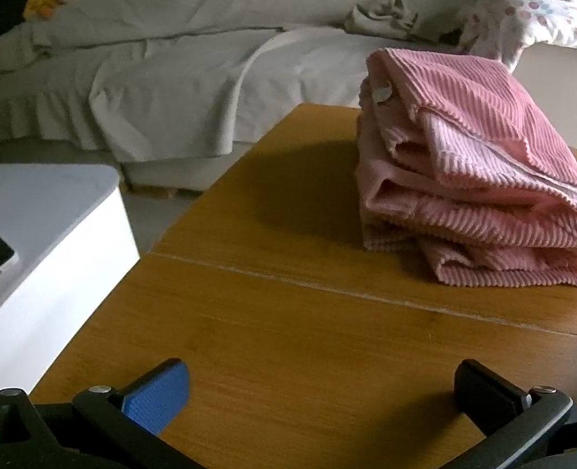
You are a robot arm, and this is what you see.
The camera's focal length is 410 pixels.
Please identify which of the point near (22, 209) and the point at (125, 233) is nearest the camera. Return JSON.
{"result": "point near (22, 209)"}
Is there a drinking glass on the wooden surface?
No, there isn't one.
What's nearer the camera in this picture, the point at (180, 162) or the point at (323, 23)? Return JSON.
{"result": "point at (180, 162)"}
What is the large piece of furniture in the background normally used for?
Sitting or lounging on
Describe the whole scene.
A folded pink ribbed cloth item rests on a brown wooden tabletop, with gripper fingers showing at the bottom corners. Behind it is a sofa draped with grey fabric, and a patterned cloth lies at the upper right. A white object with a grey top stands to the left of the table.
